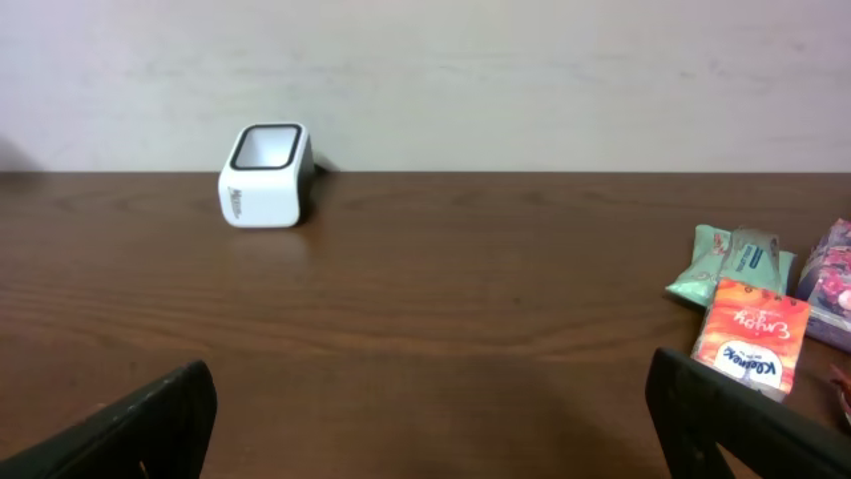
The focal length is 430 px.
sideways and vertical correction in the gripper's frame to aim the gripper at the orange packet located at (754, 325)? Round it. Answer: Right: 22 cm and down: 10 cm.
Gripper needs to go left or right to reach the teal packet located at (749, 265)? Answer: Right.
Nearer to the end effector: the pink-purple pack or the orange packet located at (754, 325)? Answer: The orange packet.
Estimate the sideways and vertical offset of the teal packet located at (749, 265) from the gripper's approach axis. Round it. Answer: Right: 25 cm and down: 9 cm.
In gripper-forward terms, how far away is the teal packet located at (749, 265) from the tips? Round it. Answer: 22 cm.
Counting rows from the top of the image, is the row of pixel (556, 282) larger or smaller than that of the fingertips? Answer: Smaller.
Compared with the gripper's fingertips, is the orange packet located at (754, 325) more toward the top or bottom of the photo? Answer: Top.
